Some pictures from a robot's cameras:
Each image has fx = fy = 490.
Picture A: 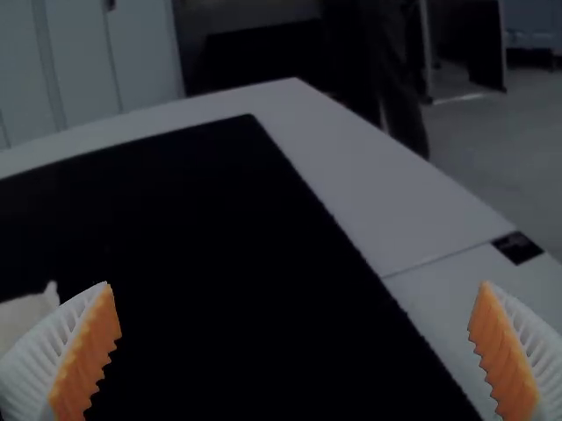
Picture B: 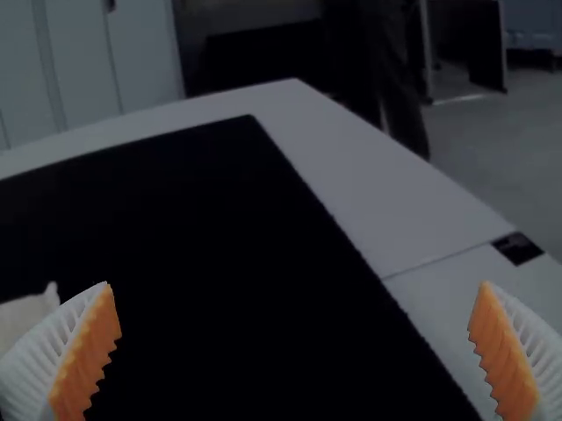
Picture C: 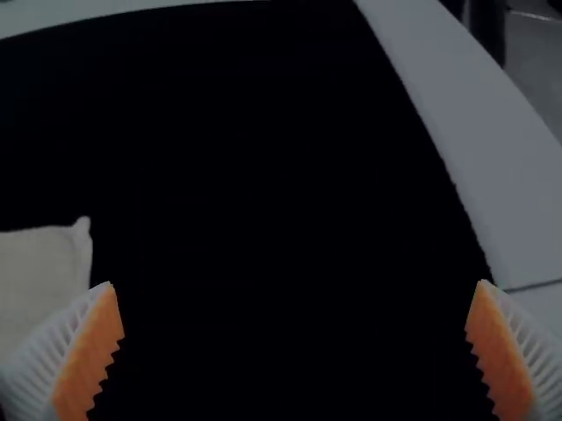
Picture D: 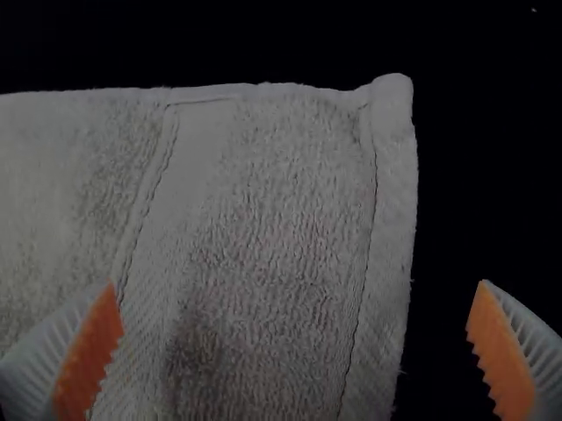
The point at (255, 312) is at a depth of 0.13m.
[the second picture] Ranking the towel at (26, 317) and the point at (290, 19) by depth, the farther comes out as the point at (290, 19).
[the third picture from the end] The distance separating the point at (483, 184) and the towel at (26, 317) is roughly 2.15m.
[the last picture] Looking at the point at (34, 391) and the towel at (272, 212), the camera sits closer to the point at (34, 391).
